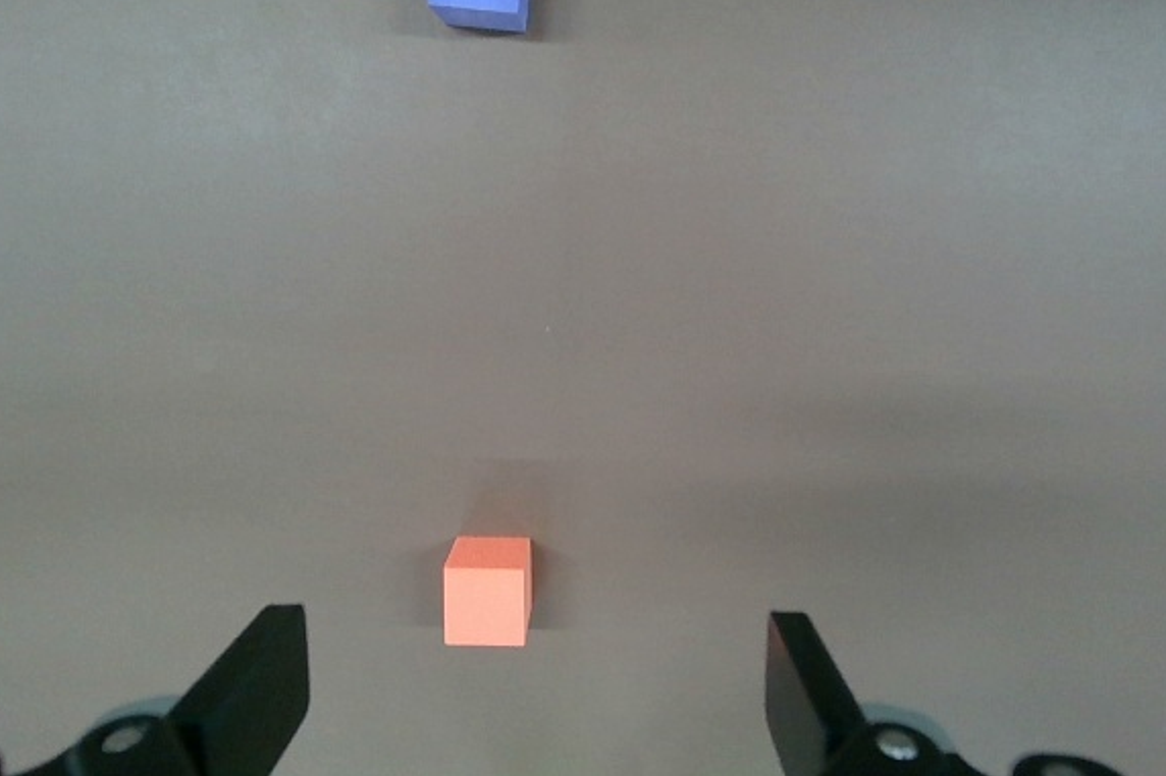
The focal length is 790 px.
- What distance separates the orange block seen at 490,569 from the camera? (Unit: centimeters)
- 58.7 cm
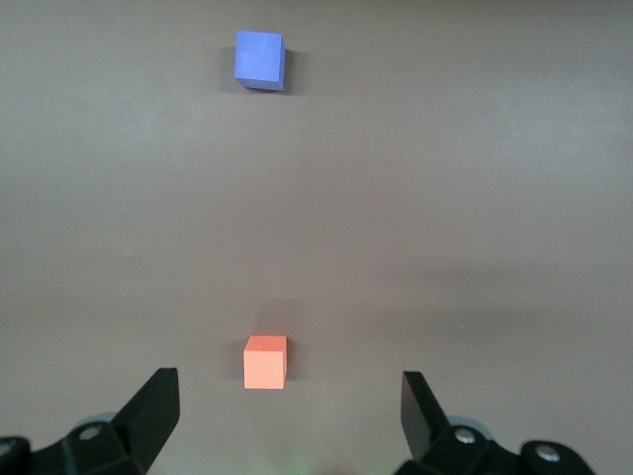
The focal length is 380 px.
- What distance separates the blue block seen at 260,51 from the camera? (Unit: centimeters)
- 49.7 cm
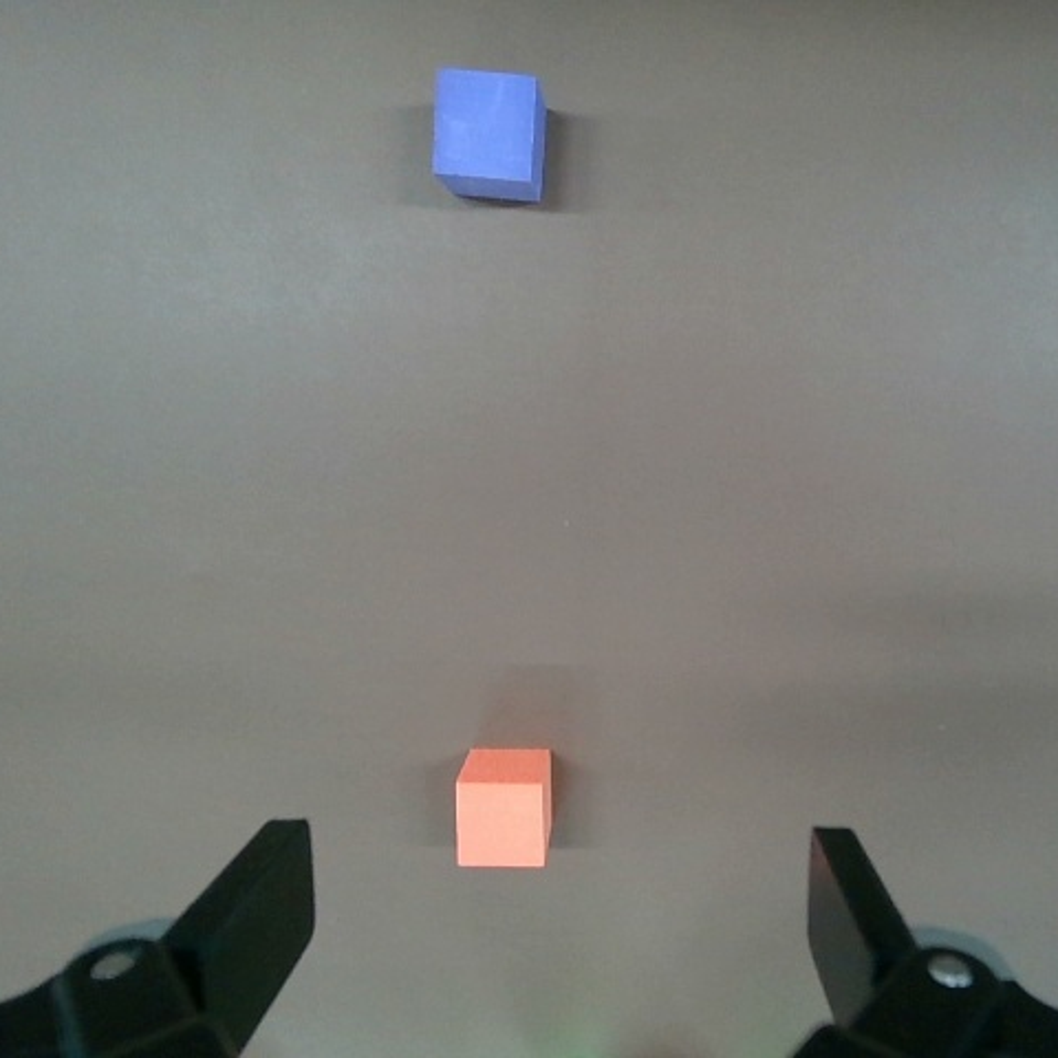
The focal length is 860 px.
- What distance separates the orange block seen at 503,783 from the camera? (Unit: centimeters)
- 58.8 cm
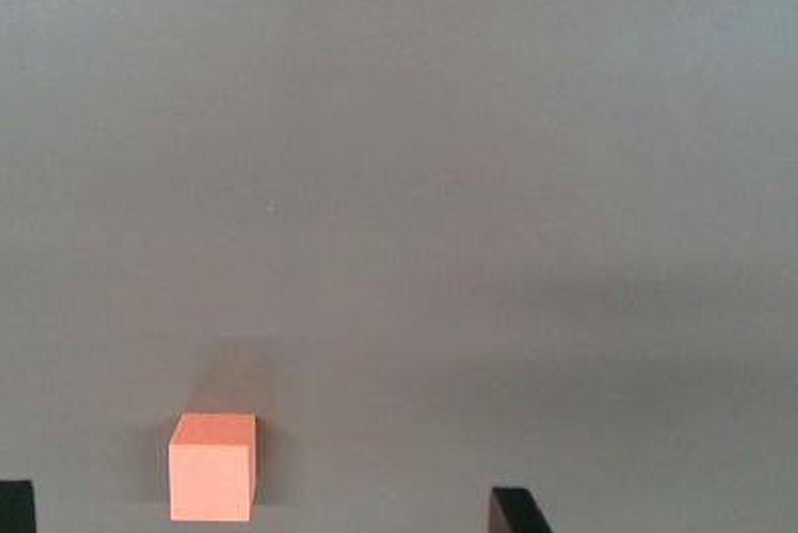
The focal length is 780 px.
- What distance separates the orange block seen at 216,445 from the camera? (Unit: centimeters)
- 58.8 cm
